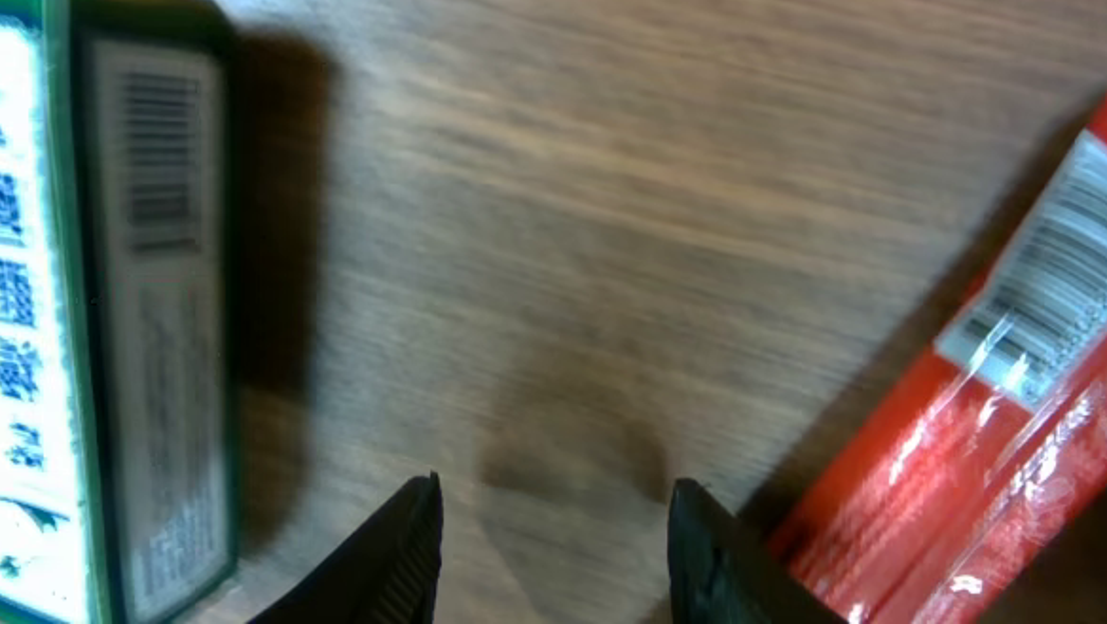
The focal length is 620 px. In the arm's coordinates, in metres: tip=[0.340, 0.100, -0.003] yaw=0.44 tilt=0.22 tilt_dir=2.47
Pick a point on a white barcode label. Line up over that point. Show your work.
White barcode label: at (1079, 260)
Going straight down, the gripper lands at: (557, 476)
Error right in the image ≈ 0.069 m
Error up in the image ≈ 0.041 m
Image right, in the arm's axes = (cos(yaw), sin(yaw)) = (cos(0.44), sin(0.44)) = (0.905, 0.426)
Image up, in the arm's axes = (-sin(yaw), cos(yaw)) = (-0.426, 0.905)
Move = error right * image right + error up * image up = 0.069 * (0.905, 0.426) + 0.041 * (-0.426, 0.905) = (0.045, 0.066) m
New position = tip + move = (0.340, 0.100) + (0.045, 0.066) = (0.385, 0.166) m
Distance to move = sqrt(0.045^2 + 0.066^2) = 0.080 m
Lined up already (within 0.02 m)? 0.080 >= 0.02, so no
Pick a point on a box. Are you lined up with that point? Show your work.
Box: at (93, 416)
Going straight down, the gripper lands at: (557, 476)
Error right in the image ≈ -0.057 m
Error up in the image ≈ 0.020 m
Image right, in the arm's axes = (cos(yaw), sin(yaw)) = (cos(0.44), sin(0.44)) = (0.905, 0.426)
Image up, in the arm's axes = (-sin(yaw), cos(yaw)) = (-0.426, 0.905)
Move = error right * image right + error up * image up = -0.057 * (0.905, 0.426) + 0.020 * (-0.426, 0.905) = (-0.060, -0.006) m
New position = tip + move = (0.340, 0.100) + (-0.060, -0.006) = (0.280, 0.094) m
Distance to move = sqrt((-0.060)^2 + (-0.006)^2) = 0.060 m
Lined up (within 0.02 m)? 0.060 >= 0.02, so no
